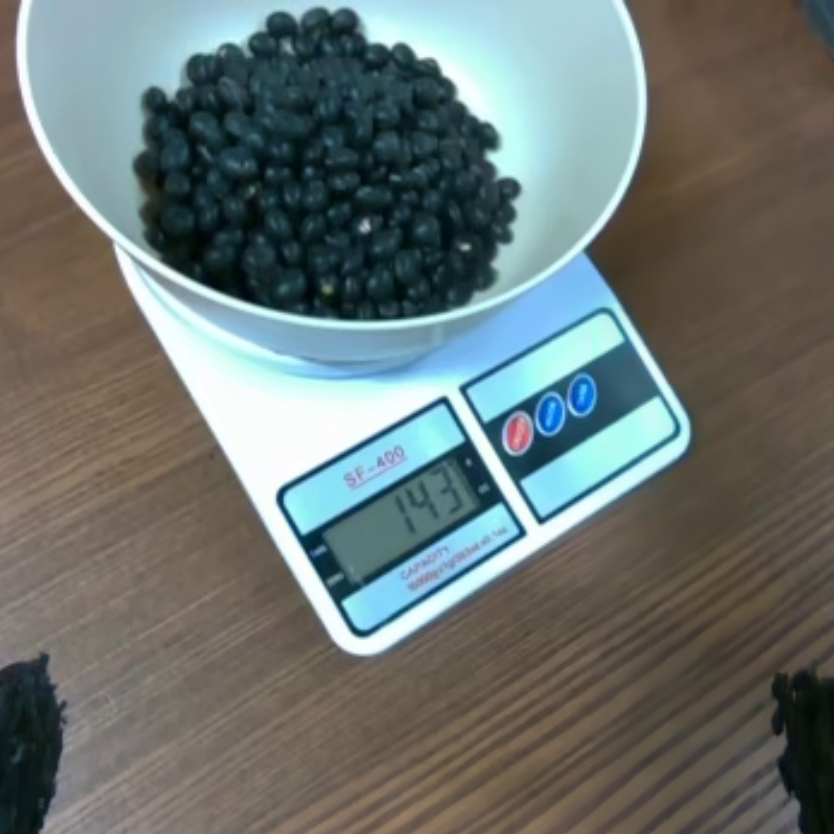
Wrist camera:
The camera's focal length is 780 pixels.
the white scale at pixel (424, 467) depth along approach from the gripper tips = 16.3 cm.
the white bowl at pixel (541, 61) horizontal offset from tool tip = Right: 3.3 cm.
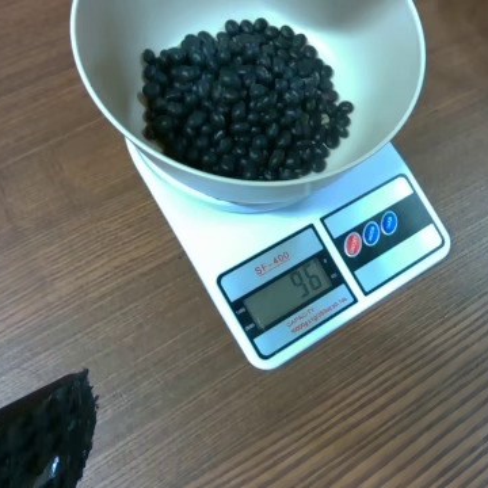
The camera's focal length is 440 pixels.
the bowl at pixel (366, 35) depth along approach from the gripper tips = 21.6 cm.
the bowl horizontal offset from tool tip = Right: 3.4 cm.
